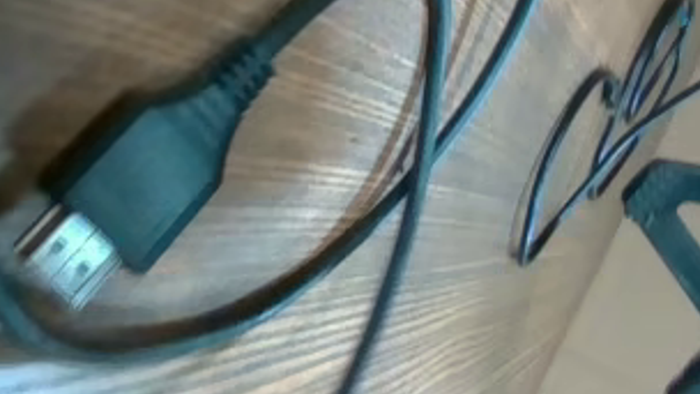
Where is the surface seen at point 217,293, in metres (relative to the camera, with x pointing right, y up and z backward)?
(-0.031, -0.022, -0.174)

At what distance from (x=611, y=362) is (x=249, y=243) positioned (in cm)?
84.9

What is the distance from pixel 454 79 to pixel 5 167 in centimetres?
16.2

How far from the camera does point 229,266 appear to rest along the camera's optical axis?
17.3 centimetres

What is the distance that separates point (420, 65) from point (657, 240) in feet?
0.270

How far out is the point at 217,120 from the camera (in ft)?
0.436

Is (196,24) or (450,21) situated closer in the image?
(196,24)

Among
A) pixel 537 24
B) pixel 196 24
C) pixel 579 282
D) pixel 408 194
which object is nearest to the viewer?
pixel 196 24

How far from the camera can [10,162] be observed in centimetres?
10.9

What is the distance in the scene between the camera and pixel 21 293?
4.80 inches

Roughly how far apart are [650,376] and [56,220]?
0.915 meters

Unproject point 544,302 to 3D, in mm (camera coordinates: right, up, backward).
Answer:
(163, -89, -631)

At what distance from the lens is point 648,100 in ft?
2.015

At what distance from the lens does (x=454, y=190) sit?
0.293 m

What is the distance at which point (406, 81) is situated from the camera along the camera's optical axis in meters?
0.211

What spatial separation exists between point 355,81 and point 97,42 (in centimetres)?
8.4

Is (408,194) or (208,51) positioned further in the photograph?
(408,194)

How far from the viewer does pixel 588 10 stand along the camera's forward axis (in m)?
0.345

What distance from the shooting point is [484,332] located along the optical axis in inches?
18.44

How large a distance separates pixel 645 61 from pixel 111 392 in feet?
1.530

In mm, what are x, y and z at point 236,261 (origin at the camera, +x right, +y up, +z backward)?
(-27, -15, -175)

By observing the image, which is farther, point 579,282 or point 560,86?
point 579,282

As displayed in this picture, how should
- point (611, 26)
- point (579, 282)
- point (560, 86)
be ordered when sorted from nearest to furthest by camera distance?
point (560, 86) → point (611, 26) → point (579, 282)
